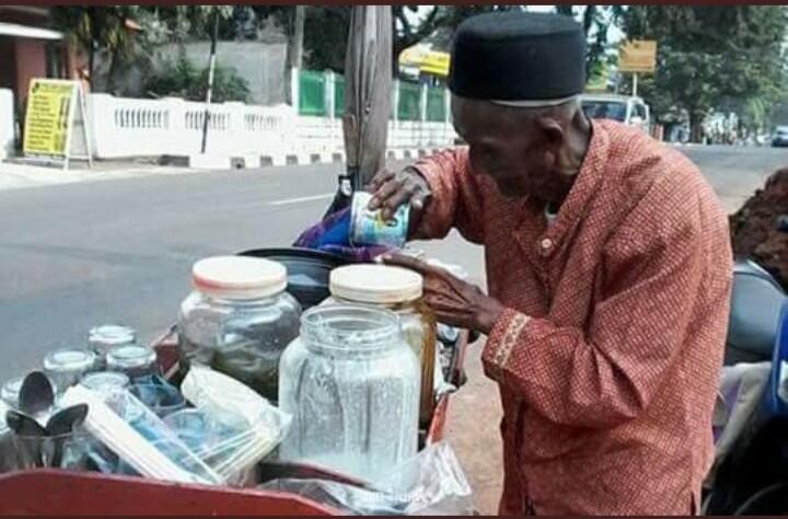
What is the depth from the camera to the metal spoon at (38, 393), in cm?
112.0
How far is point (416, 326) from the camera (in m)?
1.290
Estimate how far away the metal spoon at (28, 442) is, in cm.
106.3
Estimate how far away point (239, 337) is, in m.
1.303
